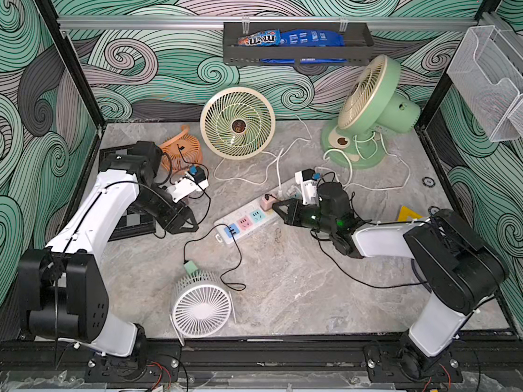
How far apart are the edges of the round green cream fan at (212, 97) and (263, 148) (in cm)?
22.9
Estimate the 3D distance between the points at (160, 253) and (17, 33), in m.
0.66
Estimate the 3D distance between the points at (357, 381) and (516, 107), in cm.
67.8
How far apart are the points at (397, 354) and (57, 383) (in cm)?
73.1
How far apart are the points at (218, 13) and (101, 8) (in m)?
0.33
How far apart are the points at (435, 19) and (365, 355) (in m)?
0.90
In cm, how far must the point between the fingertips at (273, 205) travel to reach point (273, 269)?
16.5
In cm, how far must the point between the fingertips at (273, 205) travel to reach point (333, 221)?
21.5
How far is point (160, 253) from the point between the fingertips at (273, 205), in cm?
32.7
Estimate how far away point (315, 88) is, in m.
1.18
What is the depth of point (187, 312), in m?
0.73
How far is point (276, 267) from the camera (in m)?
0.89
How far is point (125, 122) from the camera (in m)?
1.26
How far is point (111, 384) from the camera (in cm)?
72.6
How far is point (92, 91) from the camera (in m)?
1.17
